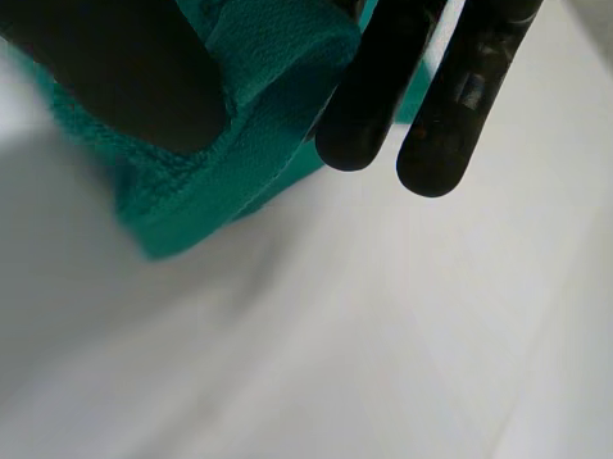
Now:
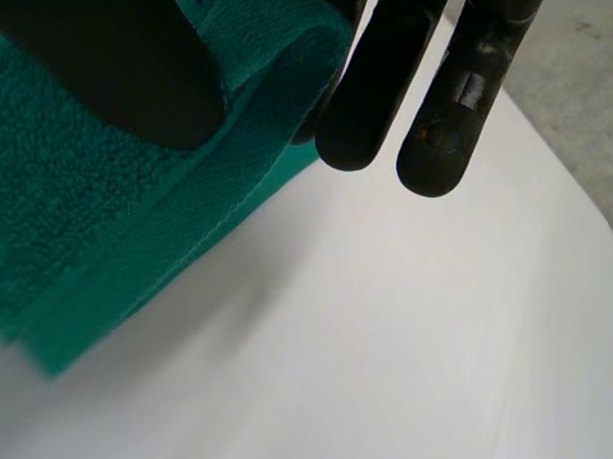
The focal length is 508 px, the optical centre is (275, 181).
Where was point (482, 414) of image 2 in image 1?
[533, 319]
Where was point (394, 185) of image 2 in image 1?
hidden
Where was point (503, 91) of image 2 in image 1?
[591, 42]
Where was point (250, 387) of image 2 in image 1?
[350, 257]
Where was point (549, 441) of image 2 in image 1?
[590, 354]
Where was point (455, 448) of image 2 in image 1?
[507, 338]
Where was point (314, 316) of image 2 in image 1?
[401, 214]
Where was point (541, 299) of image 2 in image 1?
[601, 238]
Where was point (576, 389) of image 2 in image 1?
out of view
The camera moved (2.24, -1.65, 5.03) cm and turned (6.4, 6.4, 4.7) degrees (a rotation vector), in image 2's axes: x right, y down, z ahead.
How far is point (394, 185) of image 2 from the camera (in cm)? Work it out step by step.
Match in image 1: hidden, so can't triangulate
Estimated depth ~ 32.8 cm
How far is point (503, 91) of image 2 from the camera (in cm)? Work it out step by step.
Match in image 1: (591, 42)
Lens distortion: small
With the camera's turn undone = (591, 42) rotated by (-6.4, -6.4, -4.7) degrees = (502, 87)
Disparity in y = 87 - 91 = -4 px, too small to triangulate
Estimated depth ~ 62.0 cm
